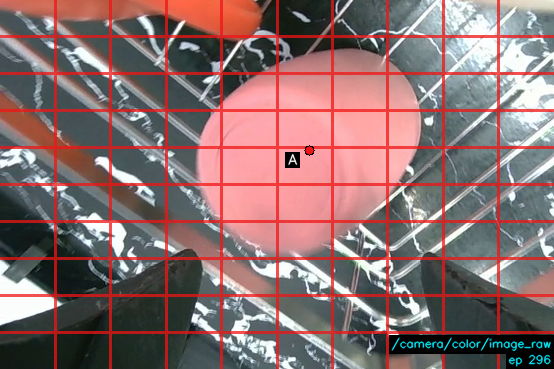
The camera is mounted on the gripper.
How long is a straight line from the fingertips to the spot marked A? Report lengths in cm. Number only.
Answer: 5.6
